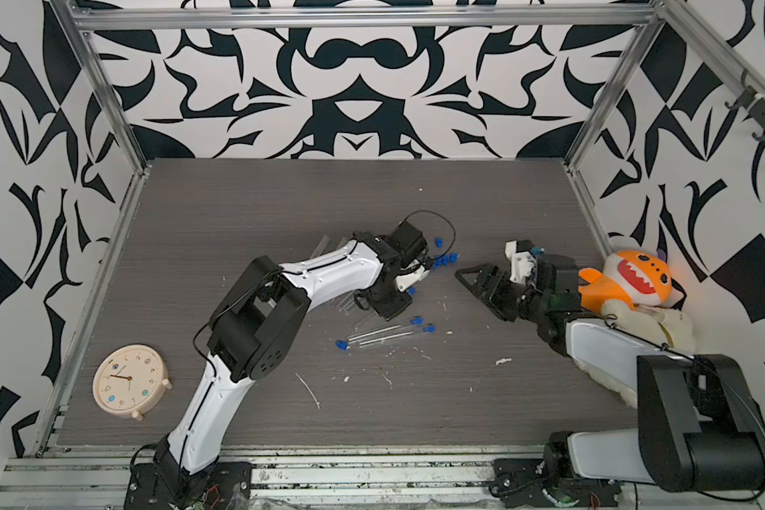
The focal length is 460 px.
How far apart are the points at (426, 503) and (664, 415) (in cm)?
43.4
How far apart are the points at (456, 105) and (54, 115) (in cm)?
91.0
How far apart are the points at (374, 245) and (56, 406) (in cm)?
69.3
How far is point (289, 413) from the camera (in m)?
0.83
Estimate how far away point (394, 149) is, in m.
1.25
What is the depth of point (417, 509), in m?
0.73
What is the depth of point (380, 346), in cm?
91.0
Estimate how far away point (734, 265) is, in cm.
79.5
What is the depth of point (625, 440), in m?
0.54
